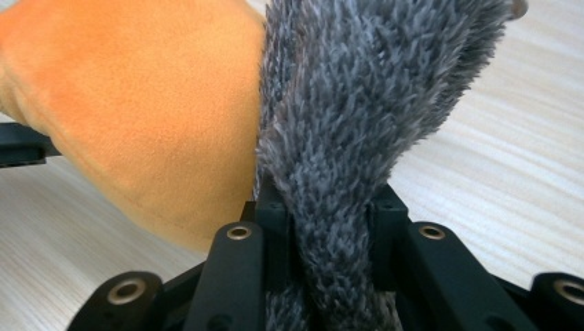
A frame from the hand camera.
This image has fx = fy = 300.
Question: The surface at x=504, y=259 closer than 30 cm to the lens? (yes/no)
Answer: yes

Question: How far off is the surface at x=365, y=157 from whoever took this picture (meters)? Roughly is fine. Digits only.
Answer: 0.07

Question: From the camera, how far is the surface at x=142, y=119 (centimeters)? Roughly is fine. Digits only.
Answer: 10

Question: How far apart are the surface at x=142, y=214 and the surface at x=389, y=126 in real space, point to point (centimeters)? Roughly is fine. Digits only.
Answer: 9

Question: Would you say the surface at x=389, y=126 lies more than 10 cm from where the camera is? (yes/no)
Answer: no

